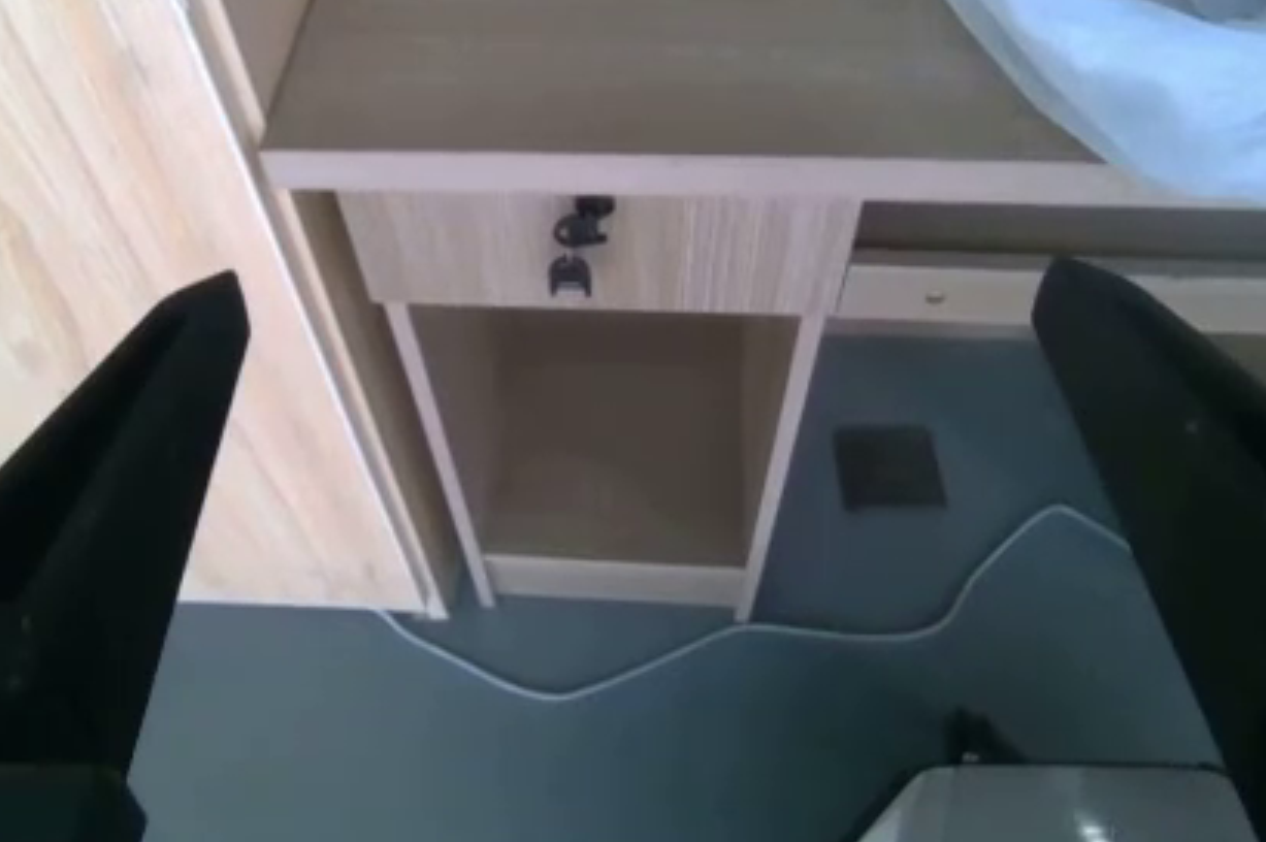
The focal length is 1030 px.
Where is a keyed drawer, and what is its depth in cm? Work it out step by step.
Pixel: (456, 249)
Opposite edges: (356, 250), (842, 257)
Apparent span = sqrt((842 - 356)^2 + (257 - 250)^2) = 486 px
Actual span: about 28.6 cm
Distance = focal length * actual span / apparent span = 1030 * 28.6 / 486 = 60.6 cm
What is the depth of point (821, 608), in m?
1.107
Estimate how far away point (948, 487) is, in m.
1.175
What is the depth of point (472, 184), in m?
0.541
